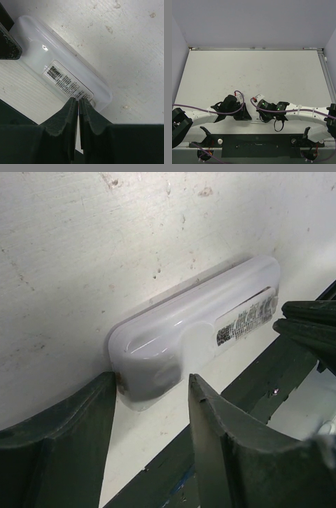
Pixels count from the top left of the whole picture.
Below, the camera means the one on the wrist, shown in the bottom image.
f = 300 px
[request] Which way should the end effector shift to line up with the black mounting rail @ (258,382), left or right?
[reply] right
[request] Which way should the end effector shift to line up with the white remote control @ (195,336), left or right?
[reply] right
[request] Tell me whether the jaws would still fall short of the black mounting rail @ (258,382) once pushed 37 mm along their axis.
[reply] Yes.
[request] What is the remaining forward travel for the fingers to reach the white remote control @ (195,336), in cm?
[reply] 2.0
